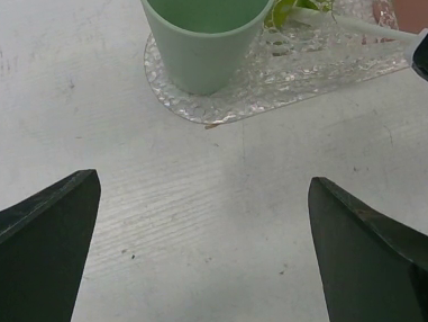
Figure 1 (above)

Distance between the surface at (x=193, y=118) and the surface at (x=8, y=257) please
292 millimeters

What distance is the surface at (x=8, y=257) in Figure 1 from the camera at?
90 millimeters

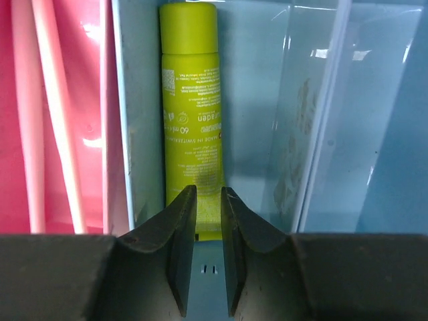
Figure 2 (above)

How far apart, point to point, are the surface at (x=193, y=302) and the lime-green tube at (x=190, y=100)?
120 millimeters

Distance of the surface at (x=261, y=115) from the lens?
165 millimeters

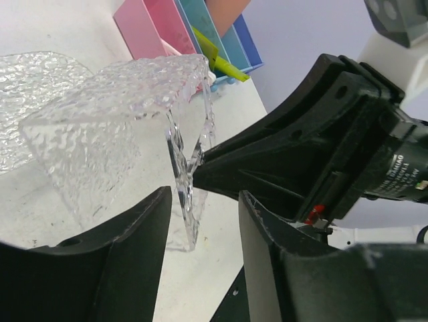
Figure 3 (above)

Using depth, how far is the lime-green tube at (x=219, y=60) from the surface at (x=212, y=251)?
349 millimeters

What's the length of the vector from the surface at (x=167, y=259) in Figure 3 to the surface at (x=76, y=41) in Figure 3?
339 millimeters

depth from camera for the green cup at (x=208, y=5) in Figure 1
348 millimeters

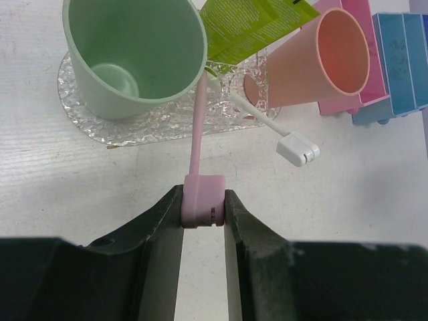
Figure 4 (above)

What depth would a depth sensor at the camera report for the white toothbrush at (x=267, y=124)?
237 millimeters

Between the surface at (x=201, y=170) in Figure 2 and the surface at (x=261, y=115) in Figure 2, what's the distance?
52 millimeters

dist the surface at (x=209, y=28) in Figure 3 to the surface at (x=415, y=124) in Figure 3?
453 millimeters

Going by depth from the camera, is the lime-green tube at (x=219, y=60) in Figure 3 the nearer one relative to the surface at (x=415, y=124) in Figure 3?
no

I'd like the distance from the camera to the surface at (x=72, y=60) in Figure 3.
353 millimeters

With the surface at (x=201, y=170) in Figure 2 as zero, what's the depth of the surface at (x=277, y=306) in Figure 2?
-104 millimeters

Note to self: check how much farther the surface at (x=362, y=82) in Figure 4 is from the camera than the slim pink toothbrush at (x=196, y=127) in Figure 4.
96 millimeters

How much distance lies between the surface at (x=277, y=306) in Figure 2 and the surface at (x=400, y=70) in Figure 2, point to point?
166 millimeters

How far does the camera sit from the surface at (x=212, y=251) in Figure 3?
472 millimeters

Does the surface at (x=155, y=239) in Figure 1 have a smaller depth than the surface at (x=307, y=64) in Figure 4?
no

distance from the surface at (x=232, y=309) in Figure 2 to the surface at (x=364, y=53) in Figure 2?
152 millimeters

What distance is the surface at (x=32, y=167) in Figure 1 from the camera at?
359 millimeters

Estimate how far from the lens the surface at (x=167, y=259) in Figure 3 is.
397 millimeters

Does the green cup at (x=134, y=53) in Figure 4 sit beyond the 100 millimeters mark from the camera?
yes

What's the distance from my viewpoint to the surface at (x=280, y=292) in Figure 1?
354 millimeters

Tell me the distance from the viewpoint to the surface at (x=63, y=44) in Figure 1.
382 millimeters

